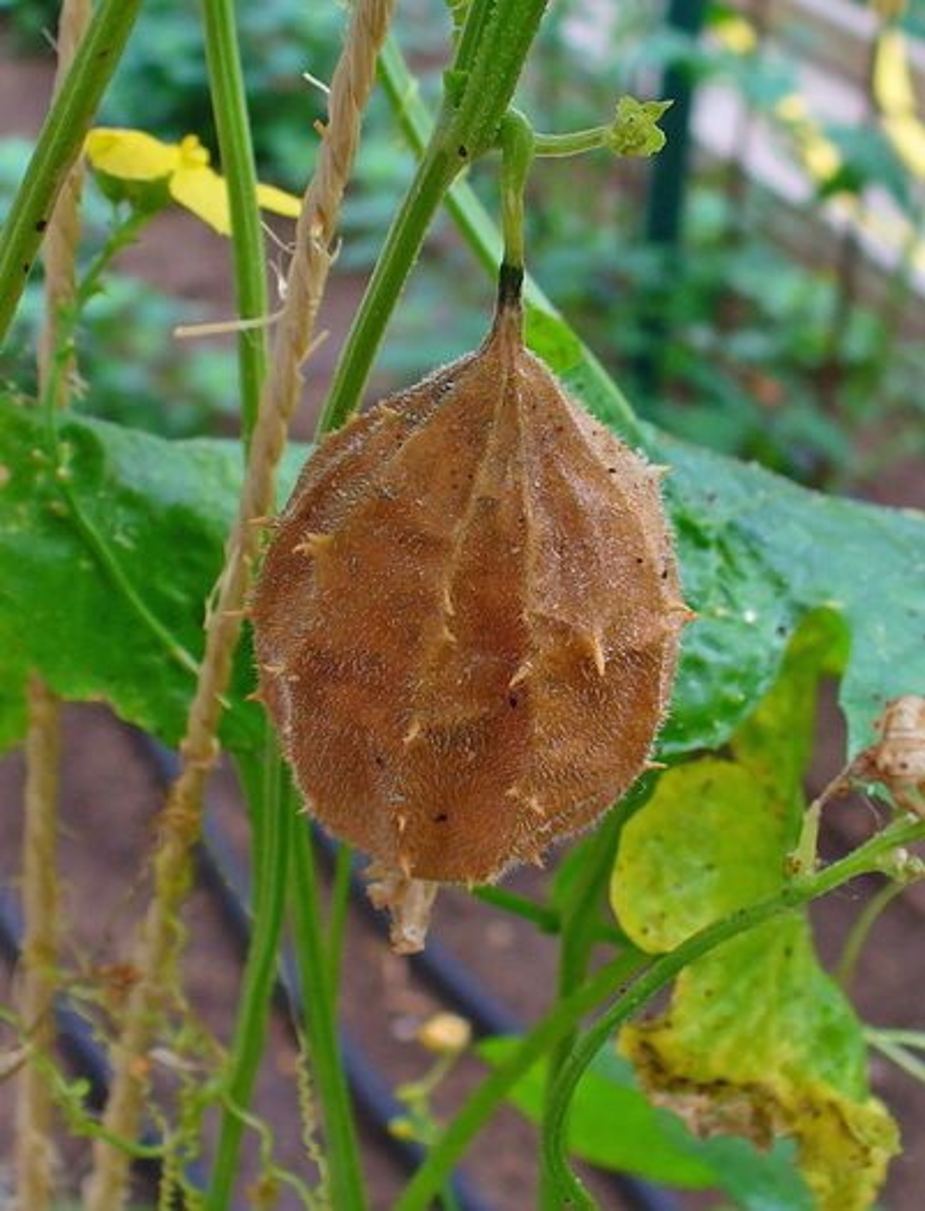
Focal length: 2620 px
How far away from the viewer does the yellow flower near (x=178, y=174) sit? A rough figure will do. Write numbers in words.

thirty-one centimetres

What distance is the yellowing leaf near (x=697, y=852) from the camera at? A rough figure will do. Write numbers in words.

thirty-two centimetres

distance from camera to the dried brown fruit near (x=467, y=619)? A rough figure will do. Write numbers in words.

twenty-five centimetres

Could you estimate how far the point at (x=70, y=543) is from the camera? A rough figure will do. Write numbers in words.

thirty-two centimetres

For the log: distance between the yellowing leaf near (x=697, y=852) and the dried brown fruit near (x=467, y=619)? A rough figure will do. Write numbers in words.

eight centimetres

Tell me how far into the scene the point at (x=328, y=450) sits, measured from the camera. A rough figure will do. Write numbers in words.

twenty-five centimetres

